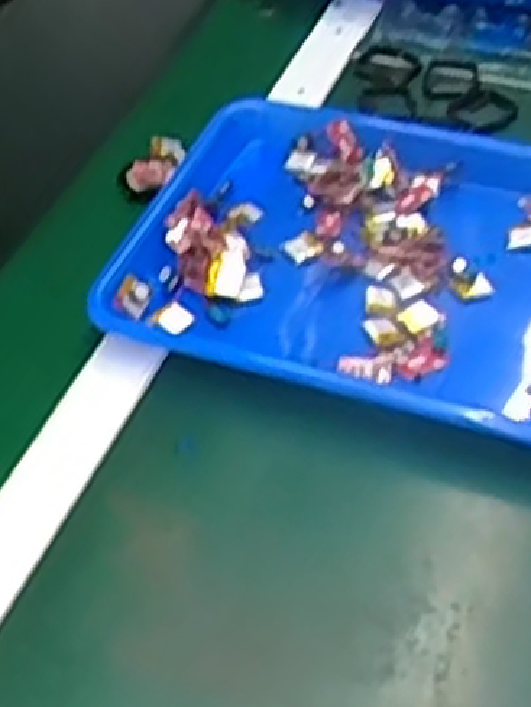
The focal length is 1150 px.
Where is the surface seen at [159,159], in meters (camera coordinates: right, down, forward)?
(-0.073, -0.132, 0.815)

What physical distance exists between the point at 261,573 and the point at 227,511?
0.144ft

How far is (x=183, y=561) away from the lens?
56.1 cm

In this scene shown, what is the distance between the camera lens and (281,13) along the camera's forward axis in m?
0.976

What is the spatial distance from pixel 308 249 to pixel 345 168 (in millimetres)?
82

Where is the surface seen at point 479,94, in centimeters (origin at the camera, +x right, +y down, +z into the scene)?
(15.2, -18.2, 86.4)

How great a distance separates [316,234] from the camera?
73.7 cm

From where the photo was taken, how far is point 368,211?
29.81 inches

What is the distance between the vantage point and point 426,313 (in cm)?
68.9

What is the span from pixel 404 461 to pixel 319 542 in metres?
0.082

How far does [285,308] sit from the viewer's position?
2.297ft

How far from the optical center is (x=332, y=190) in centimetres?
76.9

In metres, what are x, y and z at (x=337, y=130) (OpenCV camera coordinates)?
(0.047, -0.145, 0.793)

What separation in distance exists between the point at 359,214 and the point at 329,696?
342 mm

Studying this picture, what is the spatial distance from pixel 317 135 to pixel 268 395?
0.725ft

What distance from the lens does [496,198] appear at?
2.529 ft

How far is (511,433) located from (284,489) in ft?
0.397

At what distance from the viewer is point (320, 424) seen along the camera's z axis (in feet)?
2.132
